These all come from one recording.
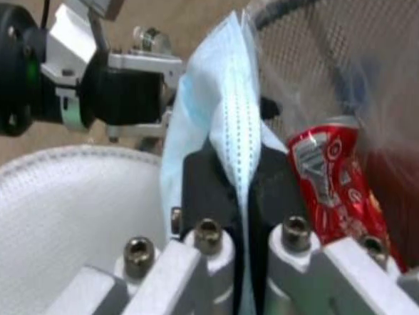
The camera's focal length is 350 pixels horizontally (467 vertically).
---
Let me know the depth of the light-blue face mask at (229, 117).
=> 0.113 metres
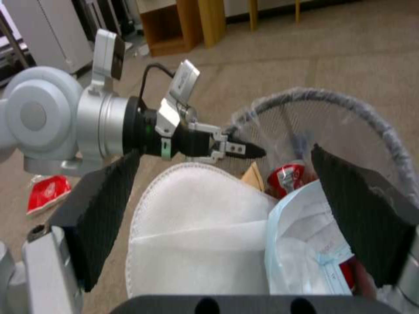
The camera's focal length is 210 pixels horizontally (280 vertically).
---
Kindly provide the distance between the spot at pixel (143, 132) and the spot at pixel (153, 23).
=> 1.828 metres
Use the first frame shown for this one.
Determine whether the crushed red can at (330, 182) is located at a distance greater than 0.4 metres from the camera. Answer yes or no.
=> no
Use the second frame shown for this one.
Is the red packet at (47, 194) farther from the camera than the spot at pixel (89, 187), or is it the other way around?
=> the red packet at (47, 194)
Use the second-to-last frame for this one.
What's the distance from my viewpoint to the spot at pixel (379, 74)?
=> 0.192 metres
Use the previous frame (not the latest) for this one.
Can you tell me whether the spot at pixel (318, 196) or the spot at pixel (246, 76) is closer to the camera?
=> the spot at pixel (246, 76)
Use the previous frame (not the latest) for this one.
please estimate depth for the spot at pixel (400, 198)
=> 0.205 metres
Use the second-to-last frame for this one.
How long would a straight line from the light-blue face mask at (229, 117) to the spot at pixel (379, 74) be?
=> 0.119 metres
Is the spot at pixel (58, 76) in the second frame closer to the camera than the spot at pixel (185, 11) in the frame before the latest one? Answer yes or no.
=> yes
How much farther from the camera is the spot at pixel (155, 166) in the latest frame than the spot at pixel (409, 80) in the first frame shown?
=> 0.679 metres
